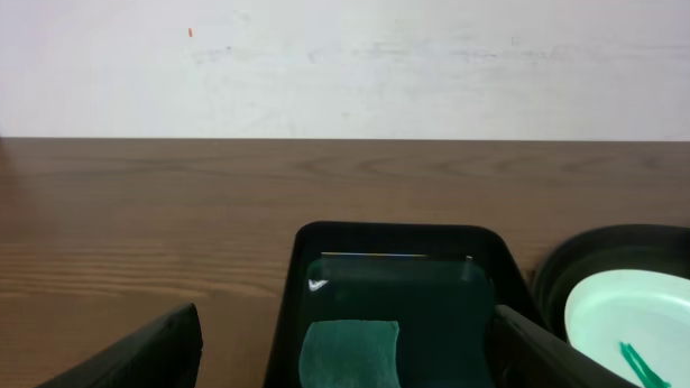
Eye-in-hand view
### Determine whether pixel (100,301) is positioned farther from the camera than pixel (490,40). Reply YES or NO.
NO

### Depth to pixel (186,184), please.
0.483 m

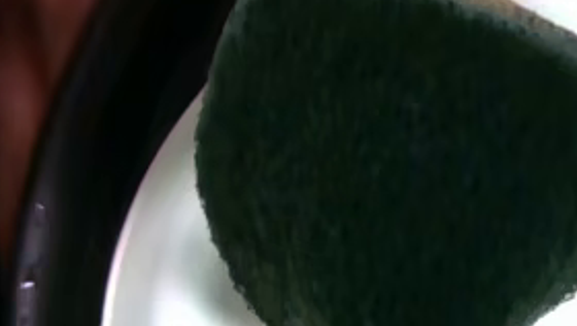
### Determine whether pixel (147,230) is positioned farther from the camera than pixel (444,227). Reply YES or NO.
YES

### Depth to pixel (474,197), please.
0.074 m

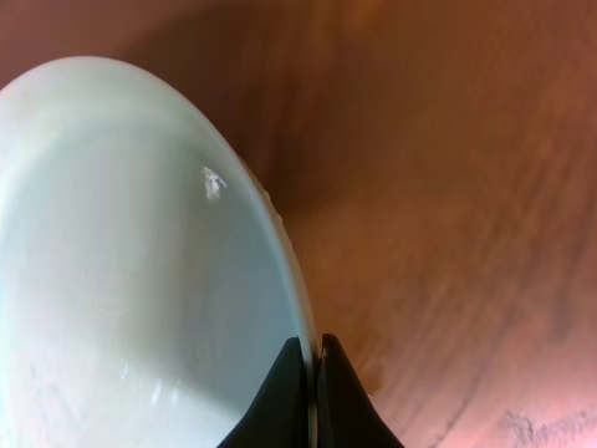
### Determine whether pixel (47,329) is positioned farther from the camera than pixel (286,50). Reply YES or NO.
NO

### Depth to pixel (223,96), please.
0.244 m

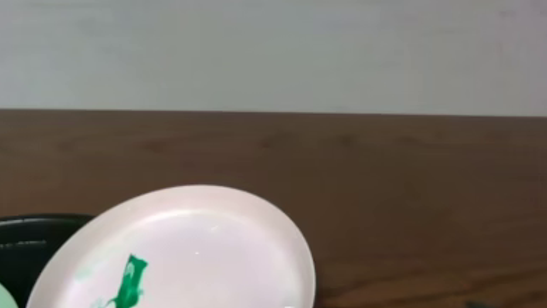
### Determine whether pixel (279,198) is positioned farther from the camera than pixel (278,10). Reply YES or NO.
NO

### Depth to pixel (403,305), please.
0.320 m

